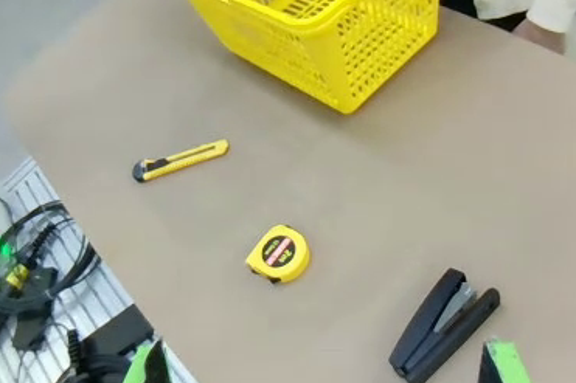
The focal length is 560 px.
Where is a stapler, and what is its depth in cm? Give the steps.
Pixel: (454, 310)
Edge pixels: (419, 306), (460, 345)
Span in pixels = √((460 − 419)² + (345 − 306)²) = 57 px
Physical span ≈ 5.3 cm
Depth = focal length × physical span ÷ span in pixels = 560 × 5.3 ÷ 57 = 52.1 cm
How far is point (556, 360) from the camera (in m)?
0.478
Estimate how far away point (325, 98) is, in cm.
70.9
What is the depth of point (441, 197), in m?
0.614
